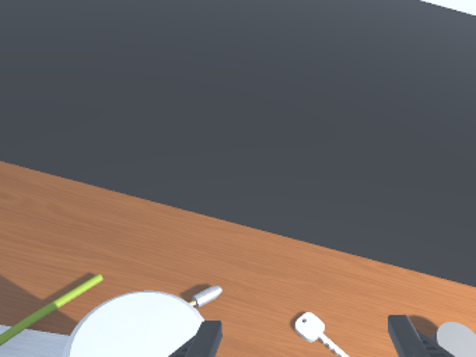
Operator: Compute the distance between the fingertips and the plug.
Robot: about 228 millimeters
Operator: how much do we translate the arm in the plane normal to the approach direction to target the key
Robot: 13 millimeters right and 100 millimeters down
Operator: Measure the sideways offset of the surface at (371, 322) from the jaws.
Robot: 64 millimeters right
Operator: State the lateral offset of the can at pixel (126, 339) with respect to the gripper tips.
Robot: 93 millimeters left
